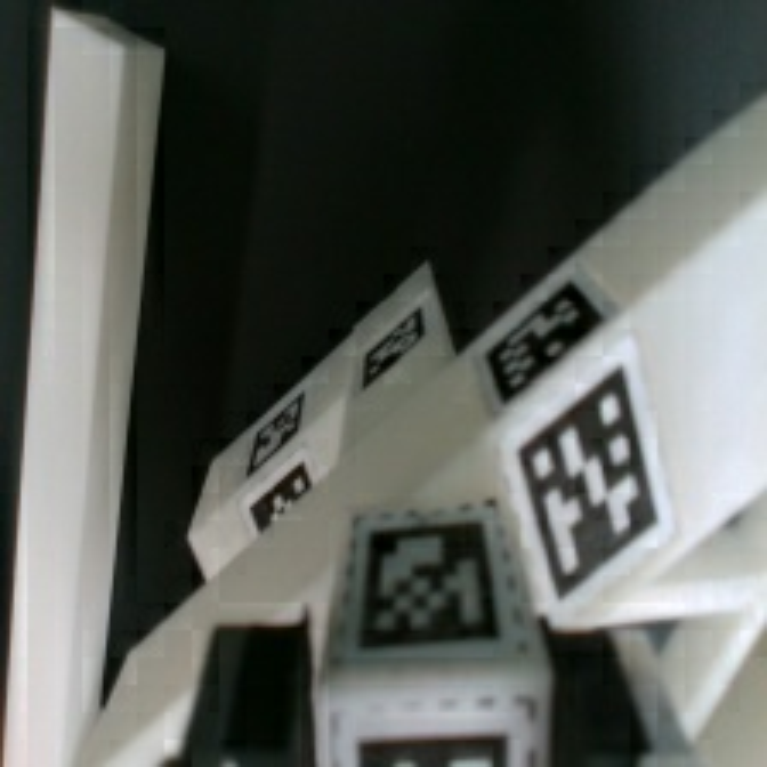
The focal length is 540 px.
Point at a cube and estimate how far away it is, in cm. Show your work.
Location: (436, 652)
Endpoints: (330, 635), (539, 635)
Span in the image = 539 − 330 = 209 px
True span ≈ 2.7 cm
Distance = focal length × true span / span in the image = 540 × 2.7 / 209 = 7.0 cm
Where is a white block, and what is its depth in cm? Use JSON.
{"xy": [101, 97], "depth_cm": 15.6}
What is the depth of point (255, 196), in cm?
19.2
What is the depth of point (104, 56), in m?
0.154
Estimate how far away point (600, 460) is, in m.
0.098
